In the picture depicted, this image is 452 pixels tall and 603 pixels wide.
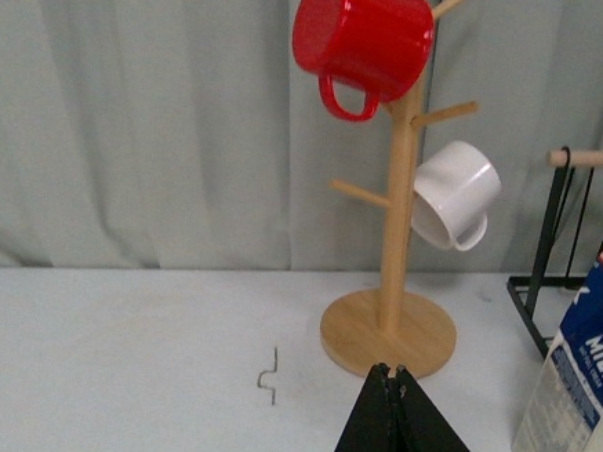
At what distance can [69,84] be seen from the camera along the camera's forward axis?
1.582 ft

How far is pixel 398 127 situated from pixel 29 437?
356 mm

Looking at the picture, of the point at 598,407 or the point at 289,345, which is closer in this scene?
the point at 598,407

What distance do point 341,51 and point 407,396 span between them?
0.939ft

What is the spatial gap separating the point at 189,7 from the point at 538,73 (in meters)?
0.29

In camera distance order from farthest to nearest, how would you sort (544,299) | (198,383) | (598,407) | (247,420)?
(544,299)
(198,383)
(247,420)
(598,407)

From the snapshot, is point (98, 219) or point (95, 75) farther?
point (98, 219)

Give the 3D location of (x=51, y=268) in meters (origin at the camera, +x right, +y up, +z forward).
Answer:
(-0.276, -0.047, 0.620)

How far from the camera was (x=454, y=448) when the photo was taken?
7.4cm

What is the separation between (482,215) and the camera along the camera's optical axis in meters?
0.47

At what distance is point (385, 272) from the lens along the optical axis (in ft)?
1.51

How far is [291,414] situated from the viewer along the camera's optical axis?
0.43 metres

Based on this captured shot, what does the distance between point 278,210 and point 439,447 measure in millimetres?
480

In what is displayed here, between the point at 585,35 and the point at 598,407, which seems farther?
the point at 585,35

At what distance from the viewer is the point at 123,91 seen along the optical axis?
489mm

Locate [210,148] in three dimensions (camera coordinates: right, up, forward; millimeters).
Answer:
(-83, 71, 512)

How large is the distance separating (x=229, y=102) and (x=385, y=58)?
180 millimetres

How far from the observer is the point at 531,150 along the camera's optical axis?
0.51 meters

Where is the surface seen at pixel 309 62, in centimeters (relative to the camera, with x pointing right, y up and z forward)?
(0.6, 10.3, 35.4)

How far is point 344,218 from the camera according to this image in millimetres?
549

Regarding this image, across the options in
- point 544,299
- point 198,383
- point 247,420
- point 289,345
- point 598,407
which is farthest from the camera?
point 544,299

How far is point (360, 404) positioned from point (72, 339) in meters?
0.48

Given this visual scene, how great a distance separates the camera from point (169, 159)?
515 mm
